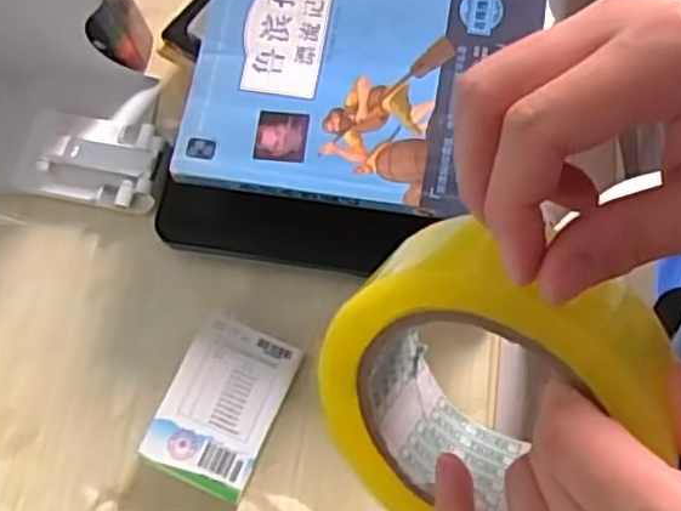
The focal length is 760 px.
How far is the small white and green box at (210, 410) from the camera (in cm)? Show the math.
Edge pixels: (255, 330), (185, 482)
Physical size ≈ 11.1 cm
Apparent size = √((255 − 185)² + (482 − 330)²) = 167 px
Distance = focal length × physical size ÷ apparent size = 760 × 11.1 ÷ 167 = 50.5 cm
